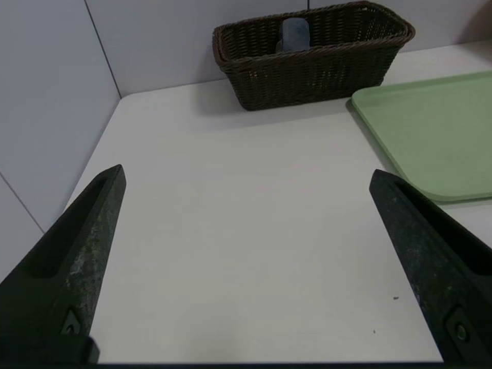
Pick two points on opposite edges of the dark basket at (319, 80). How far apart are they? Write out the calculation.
Real size ≈ 26.5 cm
Opposite edges: (222, 70), (410, 39)
Size in the image = √((410 - 222)² + (70 - 39)²) = 191 px
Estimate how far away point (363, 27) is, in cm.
59.8
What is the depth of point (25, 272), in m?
0.074
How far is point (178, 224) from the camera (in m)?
0.383
